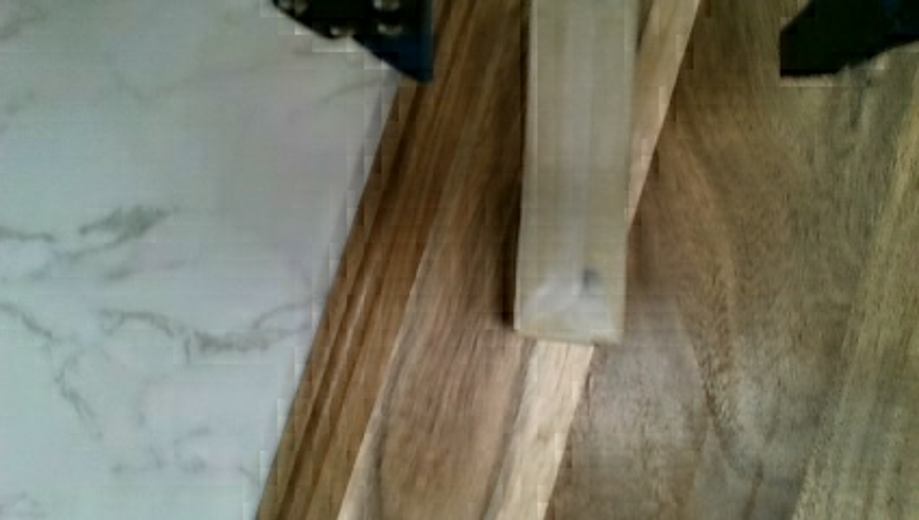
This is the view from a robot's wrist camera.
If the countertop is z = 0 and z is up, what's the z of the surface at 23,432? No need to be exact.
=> 0cm.
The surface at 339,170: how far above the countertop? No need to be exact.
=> 0cm.
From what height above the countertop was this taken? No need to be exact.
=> 24cm.
